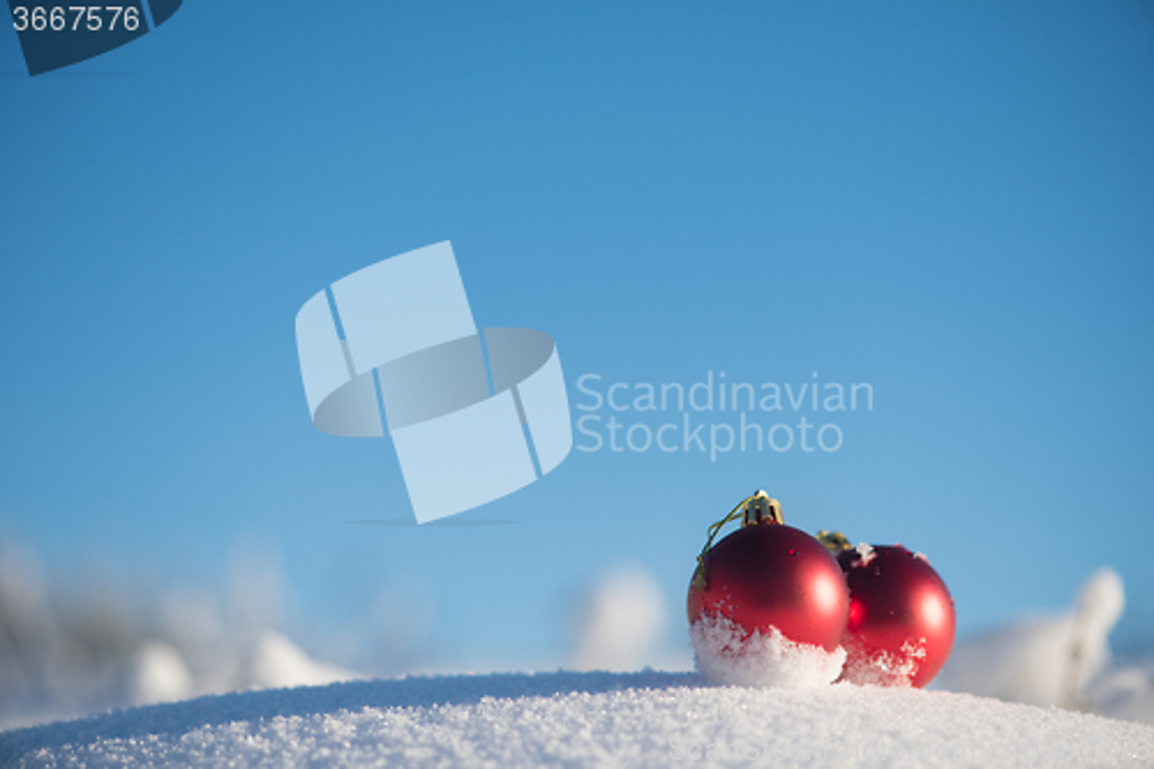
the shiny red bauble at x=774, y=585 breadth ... 57 mm.
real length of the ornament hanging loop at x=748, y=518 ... 46 mm.
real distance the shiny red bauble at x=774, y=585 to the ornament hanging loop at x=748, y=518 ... 48 mm.
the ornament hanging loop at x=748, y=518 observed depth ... 458 mm.
